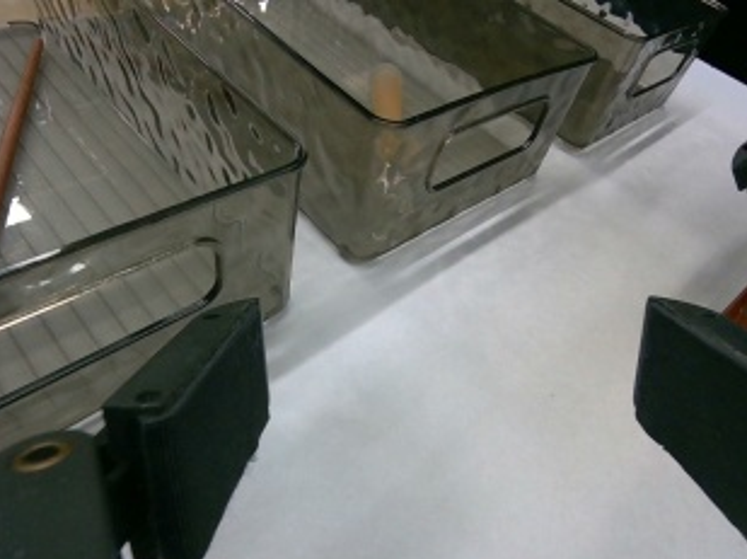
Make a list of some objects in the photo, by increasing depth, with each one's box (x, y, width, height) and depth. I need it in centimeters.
clear gray plastic bin: [517, 0, 208, 148], 29.7 cm
clear gray plastic bin: [135, 0, 460, 261], 32.8 cm

